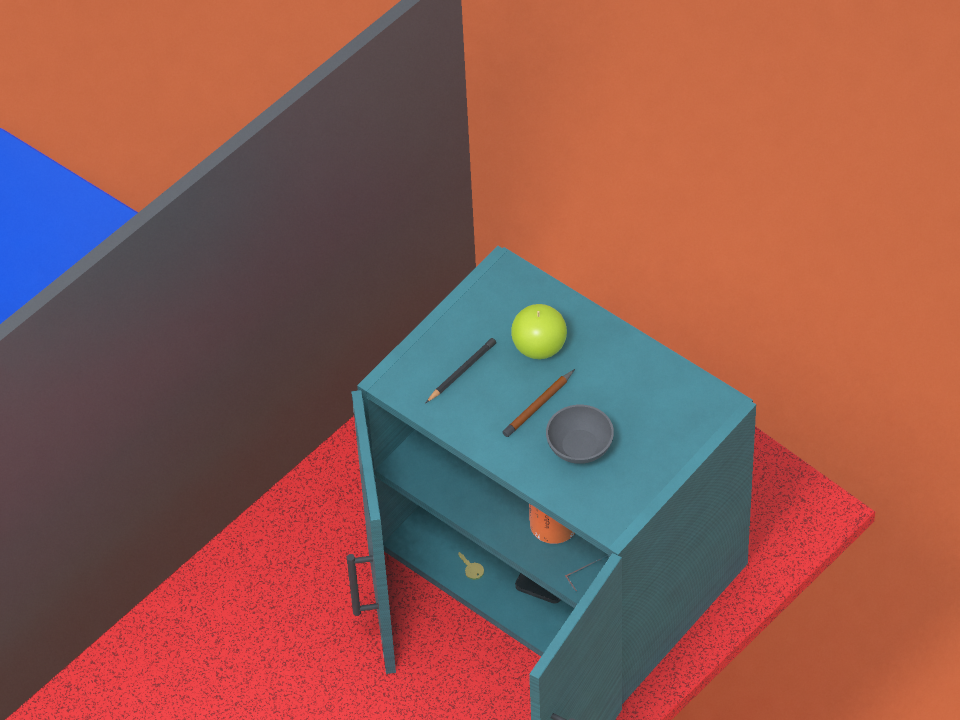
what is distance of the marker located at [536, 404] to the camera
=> 462 centimeters from the camera.
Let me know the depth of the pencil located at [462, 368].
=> Depth: 467 centimeters.
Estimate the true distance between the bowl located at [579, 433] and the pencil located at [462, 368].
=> Just about 19 centimeters.
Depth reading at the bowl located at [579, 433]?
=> 460 centimeters.
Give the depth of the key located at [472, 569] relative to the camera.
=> Around 493 centimeters.
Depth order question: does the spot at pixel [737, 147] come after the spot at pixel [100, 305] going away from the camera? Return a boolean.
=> true
